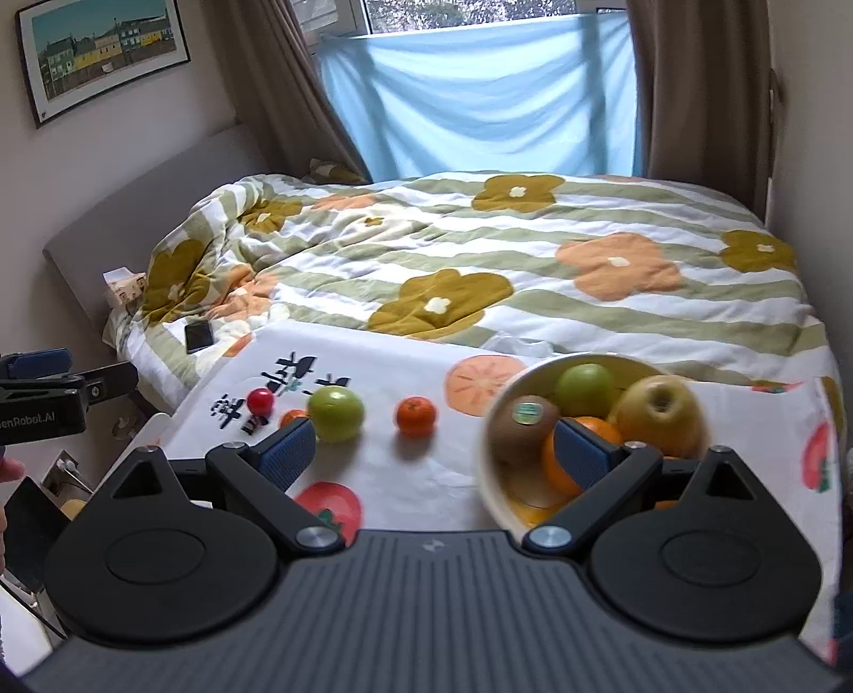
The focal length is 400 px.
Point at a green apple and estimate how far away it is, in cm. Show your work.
Position in the image: (336, 410)
Endpoints: (325, 386), (348, 439)
Apparent size = √((348 - 325)² + (439 - 386)²) = 58 px
Physical size ≈ 5.3 cm
Depth = focal length · physical size / apparent size = 400 · 5.3 / 58 = 36.6 cm
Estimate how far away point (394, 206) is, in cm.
123.4
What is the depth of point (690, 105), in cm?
95.1
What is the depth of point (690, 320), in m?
0.633
